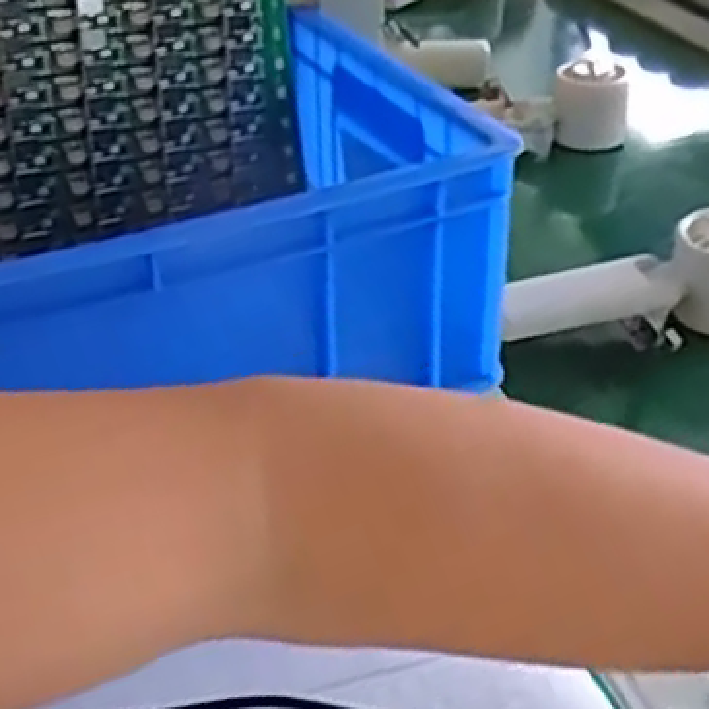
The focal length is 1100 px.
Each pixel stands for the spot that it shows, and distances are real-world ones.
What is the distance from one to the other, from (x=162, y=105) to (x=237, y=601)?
0.355 meters

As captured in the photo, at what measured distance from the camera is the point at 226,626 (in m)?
0.267

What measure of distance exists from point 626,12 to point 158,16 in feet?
2.809

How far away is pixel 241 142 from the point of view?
581mm

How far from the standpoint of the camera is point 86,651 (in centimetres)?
24.6

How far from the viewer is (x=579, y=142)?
0.861 meters

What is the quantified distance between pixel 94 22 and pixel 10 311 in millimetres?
192

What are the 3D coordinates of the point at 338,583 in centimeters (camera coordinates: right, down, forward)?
(-0.4, 5.3, 26.6)

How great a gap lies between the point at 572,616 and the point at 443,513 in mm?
47

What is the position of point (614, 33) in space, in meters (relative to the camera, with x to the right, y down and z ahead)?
(0.303, -0.377, 1.287)

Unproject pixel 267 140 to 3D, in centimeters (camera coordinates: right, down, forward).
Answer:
(-4.8, -11.7, 58.9)

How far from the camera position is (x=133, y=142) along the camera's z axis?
0.552 m

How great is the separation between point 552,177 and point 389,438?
2.124ft

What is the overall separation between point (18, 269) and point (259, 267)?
97mm

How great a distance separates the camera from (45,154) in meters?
0.528

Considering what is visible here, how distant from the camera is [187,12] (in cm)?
54.6

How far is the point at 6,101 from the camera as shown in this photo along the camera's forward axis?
1.682 ft

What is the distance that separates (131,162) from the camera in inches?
21.77
